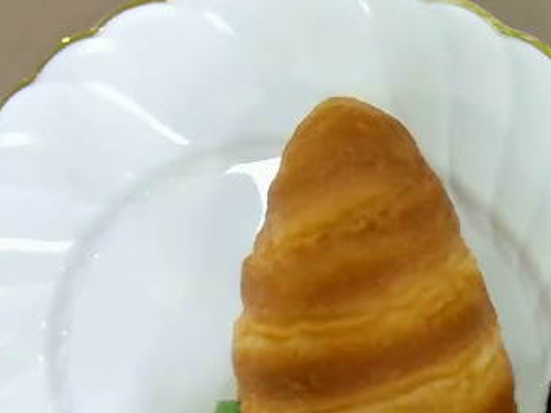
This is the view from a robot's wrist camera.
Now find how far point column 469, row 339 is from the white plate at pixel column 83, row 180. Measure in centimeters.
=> ~9.9 centimeters
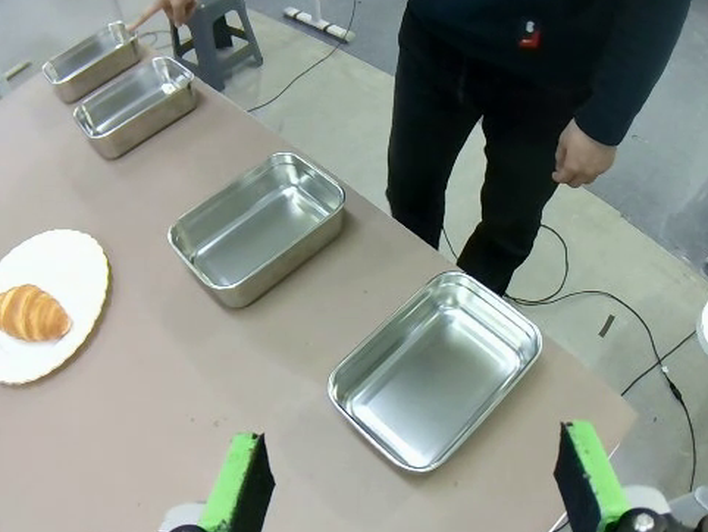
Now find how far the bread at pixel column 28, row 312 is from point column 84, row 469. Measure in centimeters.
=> ~20.5 centimeters
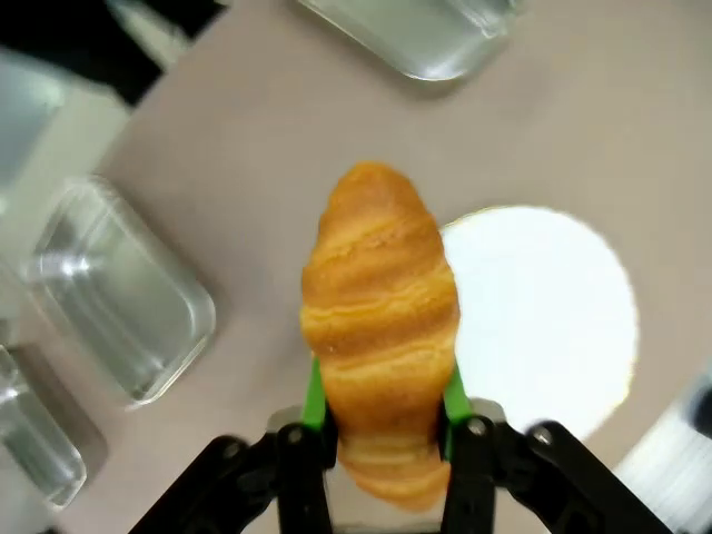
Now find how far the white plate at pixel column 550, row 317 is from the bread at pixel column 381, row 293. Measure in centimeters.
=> ~26.1 centimeters
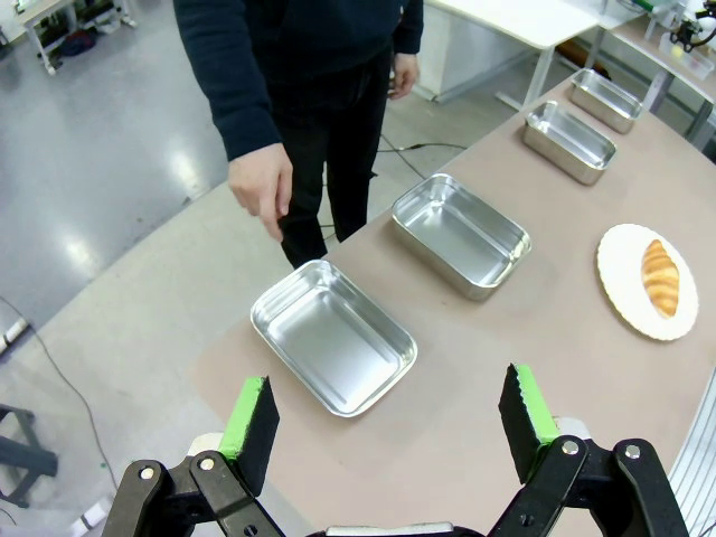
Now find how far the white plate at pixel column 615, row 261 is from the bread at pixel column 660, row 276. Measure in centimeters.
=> ~8.4 centimeters
